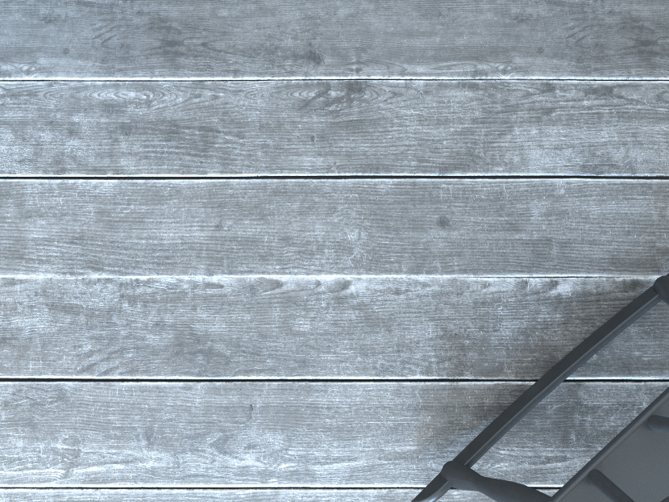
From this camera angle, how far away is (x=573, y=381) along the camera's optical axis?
48.7 inches

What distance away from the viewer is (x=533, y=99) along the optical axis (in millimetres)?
1232

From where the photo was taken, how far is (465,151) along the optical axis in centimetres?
123

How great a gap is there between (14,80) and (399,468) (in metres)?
0.94

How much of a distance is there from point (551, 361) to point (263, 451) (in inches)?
20.0

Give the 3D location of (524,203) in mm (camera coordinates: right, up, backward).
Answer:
(329, 82, -1231)

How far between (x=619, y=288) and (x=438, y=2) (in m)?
0.59

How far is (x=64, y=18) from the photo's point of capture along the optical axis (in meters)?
1.23

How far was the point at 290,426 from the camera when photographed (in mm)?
1230

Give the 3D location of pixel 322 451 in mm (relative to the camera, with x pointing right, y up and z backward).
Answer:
(-20, -330, -1229)

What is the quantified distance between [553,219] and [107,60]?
0.83 meters

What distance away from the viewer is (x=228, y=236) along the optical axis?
1230 mm

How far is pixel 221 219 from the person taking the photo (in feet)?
4.04

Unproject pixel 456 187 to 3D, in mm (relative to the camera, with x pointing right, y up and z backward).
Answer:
(212, 110, -1231)

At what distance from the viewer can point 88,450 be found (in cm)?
123

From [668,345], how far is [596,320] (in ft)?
0.42

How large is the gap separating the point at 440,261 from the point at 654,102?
47cm

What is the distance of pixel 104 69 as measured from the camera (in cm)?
123
